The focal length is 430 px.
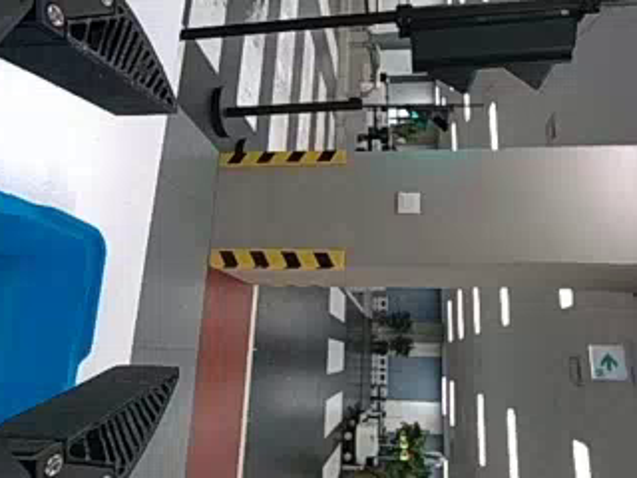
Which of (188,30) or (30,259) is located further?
(188,30)

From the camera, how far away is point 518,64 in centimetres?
196.2

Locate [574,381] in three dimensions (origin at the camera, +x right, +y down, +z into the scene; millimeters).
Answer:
(2285, 1273, 3745)

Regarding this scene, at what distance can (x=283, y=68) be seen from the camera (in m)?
4.218

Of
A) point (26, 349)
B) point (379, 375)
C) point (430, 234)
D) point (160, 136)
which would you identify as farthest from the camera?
point (379, 375)

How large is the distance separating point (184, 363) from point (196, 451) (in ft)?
1.726

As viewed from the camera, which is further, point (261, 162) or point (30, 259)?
point (261, 162)

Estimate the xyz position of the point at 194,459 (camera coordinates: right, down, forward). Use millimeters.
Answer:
(-676, 1199, 2373)

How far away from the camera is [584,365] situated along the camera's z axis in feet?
11.775

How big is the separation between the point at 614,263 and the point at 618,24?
2.156 m

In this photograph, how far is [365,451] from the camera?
8312 mm

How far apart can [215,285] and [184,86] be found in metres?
1.160

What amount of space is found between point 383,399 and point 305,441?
5826 millimetres

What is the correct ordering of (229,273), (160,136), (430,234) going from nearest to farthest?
(160,136) → (430,234) → (229,273)

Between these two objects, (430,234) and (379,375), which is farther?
(379,375)

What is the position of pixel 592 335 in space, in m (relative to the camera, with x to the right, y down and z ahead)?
(2.261, 0.799, 3.457)

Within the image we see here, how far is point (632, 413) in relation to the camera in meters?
2.883

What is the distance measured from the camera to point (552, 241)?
2.266 meters

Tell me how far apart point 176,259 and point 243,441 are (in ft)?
5.369

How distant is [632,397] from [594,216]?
1.530m

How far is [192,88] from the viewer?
2.392 m

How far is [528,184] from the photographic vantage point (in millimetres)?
2379

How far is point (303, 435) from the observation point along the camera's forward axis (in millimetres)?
4968
